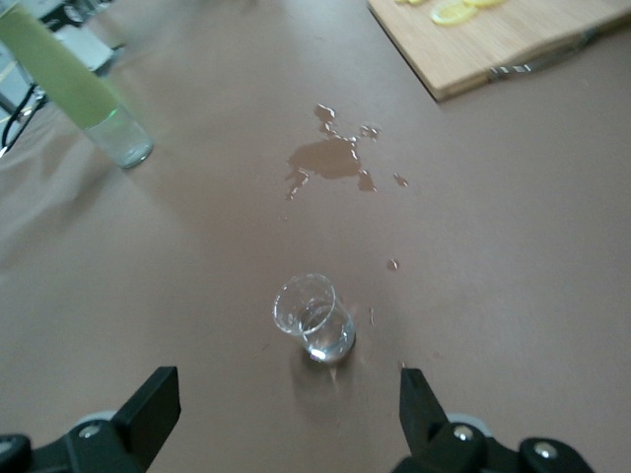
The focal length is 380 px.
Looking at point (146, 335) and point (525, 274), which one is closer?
point (525, 274)

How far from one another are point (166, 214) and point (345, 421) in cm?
35.7

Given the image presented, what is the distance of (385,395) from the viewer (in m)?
0.272

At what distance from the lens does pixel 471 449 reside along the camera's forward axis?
0.321 feet

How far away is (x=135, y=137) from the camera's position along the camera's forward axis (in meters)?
0.600

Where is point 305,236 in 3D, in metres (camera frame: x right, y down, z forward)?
(-0.013, -0.001, 0.391)

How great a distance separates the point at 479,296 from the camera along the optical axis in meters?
0.291

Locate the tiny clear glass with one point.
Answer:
(316,320)

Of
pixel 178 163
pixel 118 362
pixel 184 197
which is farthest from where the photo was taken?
pixel 178 163

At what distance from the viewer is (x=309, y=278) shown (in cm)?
35.6

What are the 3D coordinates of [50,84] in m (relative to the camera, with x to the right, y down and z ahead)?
(-0.358, -0.206, 0.506)

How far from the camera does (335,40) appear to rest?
62.5cm

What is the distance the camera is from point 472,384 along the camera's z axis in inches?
10.10

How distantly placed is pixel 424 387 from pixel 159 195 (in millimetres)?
494

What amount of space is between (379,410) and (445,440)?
0.590 feet

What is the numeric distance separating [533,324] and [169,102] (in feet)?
2.282

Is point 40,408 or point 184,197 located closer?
point 40,408

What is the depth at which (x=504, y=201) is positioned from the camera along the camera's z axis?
333 millimetres

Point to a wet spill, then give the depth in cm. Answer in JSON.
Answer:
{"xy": [335, 159], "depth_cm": 44.6}
